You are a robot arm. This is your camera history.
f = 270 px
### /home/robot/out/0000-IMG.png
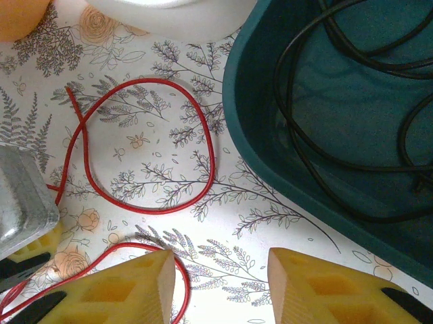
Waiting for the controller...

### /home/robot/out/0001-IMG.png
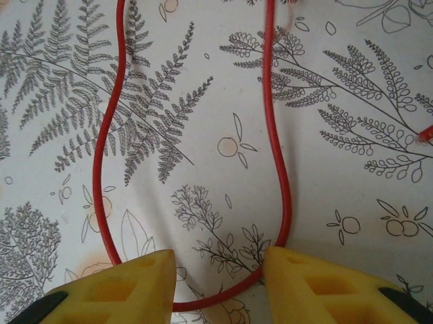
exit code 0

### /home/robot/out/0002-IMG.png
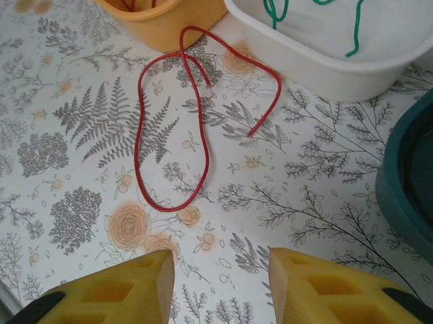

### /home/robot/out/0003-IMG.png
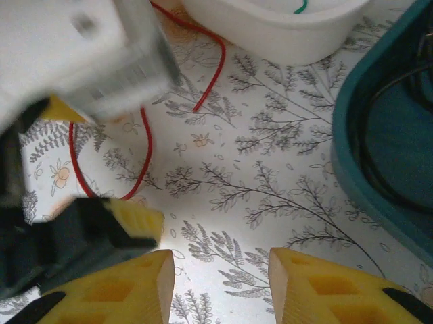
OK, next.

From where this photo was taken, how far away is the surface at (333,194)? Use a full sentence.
The distance from the camera to the surface at (333,194) comes out to 6.9 inches.
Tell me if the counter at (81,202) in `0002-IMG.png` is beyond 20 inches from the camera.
No
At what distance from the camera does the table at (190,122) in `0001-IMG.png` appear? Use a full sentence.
Looking through the camera, the table at (190,122) in `0001-IMG.png` is about 4.4 inches away.
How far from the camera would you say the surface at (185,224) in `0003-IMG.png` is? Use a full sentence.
Seen from the camera, the surface at (185,224) in `0003-IMG.png` lies at a depth of 7.5 inches.
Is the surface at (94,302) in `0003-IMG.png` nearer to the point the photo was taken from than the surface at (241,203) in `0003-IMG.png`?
Yes
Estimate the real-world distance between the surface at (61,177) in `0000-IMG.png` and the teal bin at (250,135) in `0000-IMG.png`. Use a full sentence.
A straight line from the surface at (61,177) in `0000-IMG.png` to the teal bin at (250,135) in `0000-IMG.png` would be 6.7 inches long.
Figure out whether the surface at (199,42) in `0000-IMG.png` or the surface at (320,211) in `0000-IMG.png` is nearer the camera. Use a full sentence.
Checking the surface at (320,211) in `0000-IMG.png` against the surface at (199,42) in `0000-IMG.png`, the one with less depth is the surface at (320,211) in `0000-IMG.png`.
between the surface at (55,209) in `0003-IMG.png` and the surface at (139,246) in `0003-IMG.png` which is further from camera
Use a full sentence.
Between the surface at (139,246) in `0003-IMG.png` and the surface at (55,209) in `0003-IMG.png`, the one that lies farther from the camera is the surface at (55,209) in `0003-IMG.png`.
